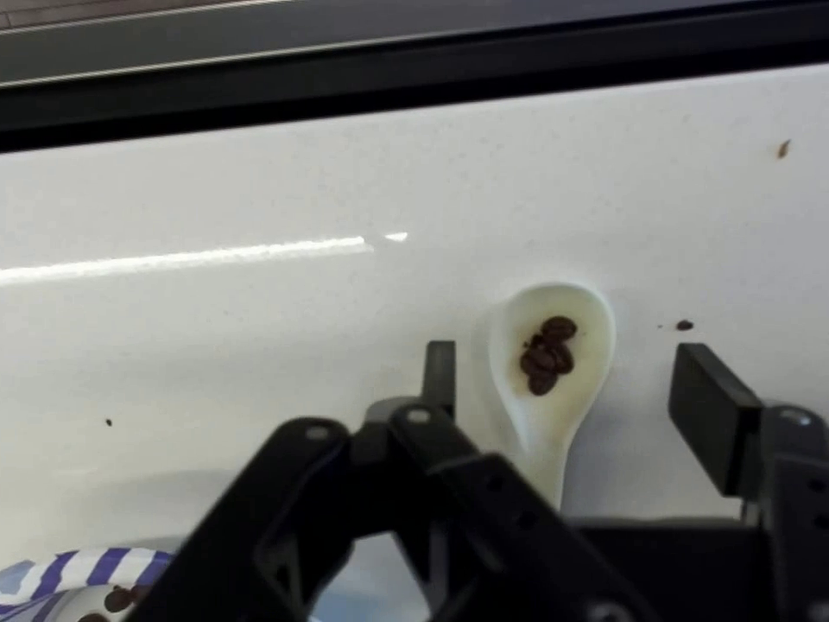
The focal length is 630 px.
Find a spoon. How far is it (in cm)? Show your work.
Location: (544, 415)
Opposite edges: (489, 367), (592, 404)
Apparent size = √((592 - 489)² + (404 - 367)²) = 109 px
Actual size ≈ 3.4 cm
Depth = focal length × actual size / apparent size = 630 × 3.4 / 109 = 19.7 cm
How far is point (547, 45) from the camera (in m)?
0.218
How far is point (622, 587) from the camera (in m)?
0.073
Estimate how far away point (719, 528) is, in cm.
9.5
